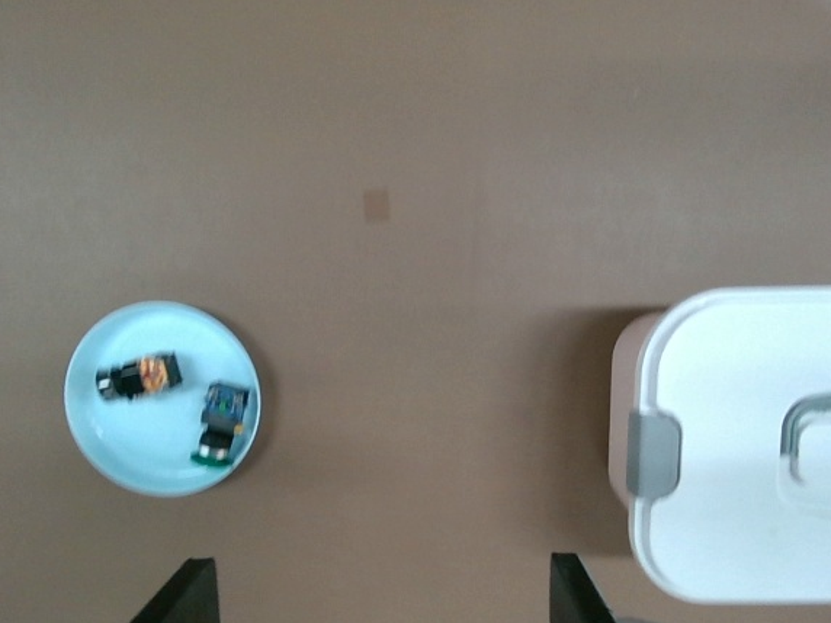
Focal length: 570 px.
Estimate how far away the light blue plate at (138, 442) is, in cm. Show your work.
Real span ~ 18.6 cm
Edges: (64, 399), (260, 399)
Span in pixels = 260 - 64 = 196 px
Depth = focal length * real span / span in pixels = 570 * 18.6 / 196 = 54.1 cm
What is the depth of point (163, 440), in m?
0.56
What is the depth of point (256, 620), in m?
0.58
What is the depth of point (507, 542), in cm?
57.7
